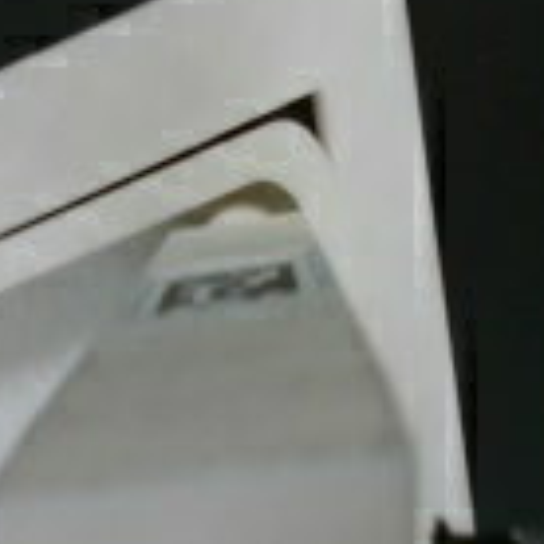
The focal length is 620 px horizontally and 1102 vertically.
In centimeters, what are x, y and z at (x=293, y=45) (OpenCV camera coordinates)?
(0.5, -2.9, 14.3)

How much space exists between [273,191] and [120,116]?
3.7cm

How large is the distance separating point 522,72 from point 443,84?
2.1 cm

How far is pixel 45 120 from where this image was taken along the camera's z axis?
142mm

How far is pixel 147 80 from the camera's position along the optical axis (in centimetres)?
14.2

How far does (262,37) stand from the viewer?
142 mm

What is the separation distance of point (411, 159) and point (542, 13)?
5.3 cm

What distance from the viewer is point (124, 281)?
170mm

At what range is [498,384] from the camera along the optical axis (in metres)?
0.177

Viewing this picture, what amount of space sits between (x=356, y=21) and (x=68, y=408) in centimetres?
10.8

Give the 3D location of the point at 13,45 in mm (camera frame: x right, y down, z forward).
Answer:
(-71, -35, 166)

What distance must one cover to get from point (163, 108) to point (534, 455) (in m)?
0.115

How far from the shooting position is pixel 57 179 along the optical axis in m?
0.143

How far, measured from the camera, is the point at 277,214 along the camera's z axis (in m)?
0.150

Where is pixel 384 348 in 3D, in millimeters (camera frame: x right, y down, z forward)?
(26, 10, 149)

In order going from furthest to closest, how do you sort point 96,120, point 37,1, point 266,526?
1. point 37,1
2. point 96,120
3. point 266,526

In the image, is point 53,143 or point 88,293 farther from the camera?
point 88,293

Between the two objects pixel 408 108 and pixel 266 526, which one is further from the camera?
pixel 408 108

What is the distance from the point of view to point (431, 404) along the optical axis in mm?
150

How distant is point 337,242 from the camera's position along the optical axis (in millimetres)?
146

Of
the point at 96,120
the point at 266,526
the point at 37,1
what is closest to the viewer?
the point at 266,526

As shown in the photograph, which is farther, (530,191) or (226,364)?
(530,191)

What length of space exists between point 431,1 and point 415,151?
36 millimetres
